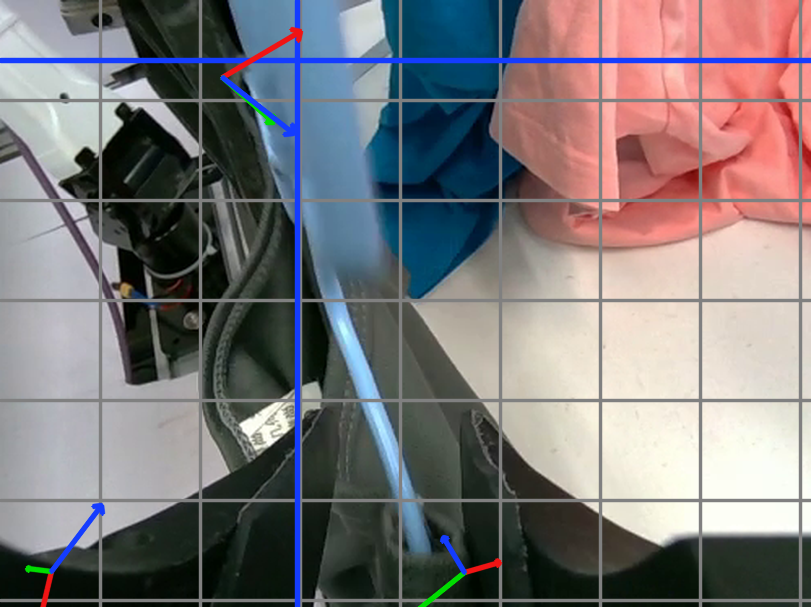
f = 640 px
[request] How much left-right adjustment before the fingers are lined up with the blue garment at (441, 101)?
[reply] Right by 15 millimetres
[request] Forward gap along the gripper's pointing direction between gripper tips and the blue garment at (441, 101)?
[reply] 303 millimetres
